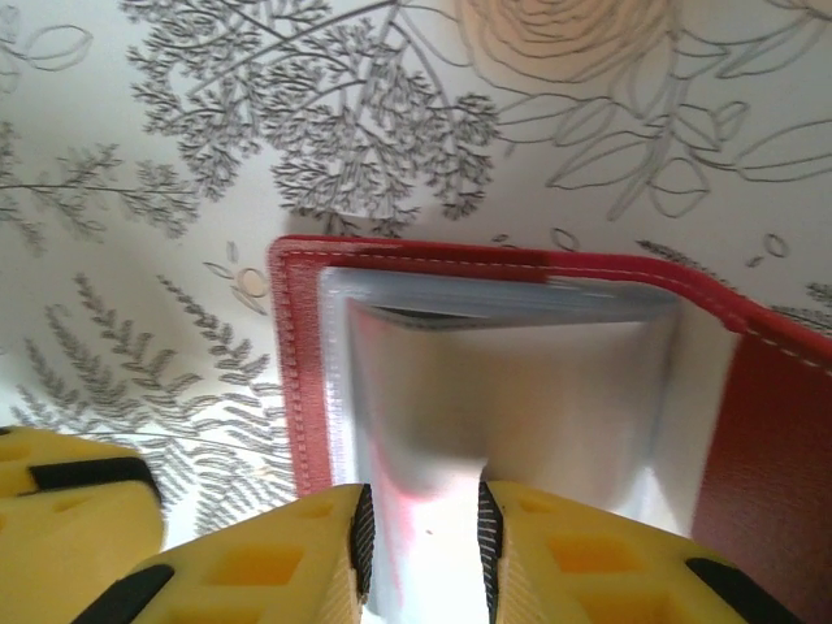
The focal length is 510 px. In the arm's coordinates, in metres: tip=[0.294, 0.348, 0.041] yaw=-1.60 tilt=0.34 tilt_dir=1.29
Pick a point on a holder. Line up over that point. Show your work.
Holder: at (297, 364)
Where the gripper would land: (444, 465)
Error right in the picture ~ -0.041 m
Error up in the picture ~ 0.012 m
Picture right, in the arm's axes = (cos(yaw), sin(yaw)) = (cos(-1.60), sin(-1.60)) = (-0.029, -1.000)
Picture up, in the arm's axes = (-sin(yaw), cos(yaw)) = (1.000, -0.029)
Move = error right * picture right + error up * picture up = -0.041 * (-0.029, -1.000) + 0.012 * (1.000, -0.029) = (0.013, 0.041) m
Goal = tip + move = (0.294, 0.348) + (0.013, 0.041) = (0.307, 0.389) m
Length of the move = sqrt(0.013**2 + 0.041**2) = 0.043 m
Lined up already (within 0.02 m)? 0.043 >= 0.02, so no
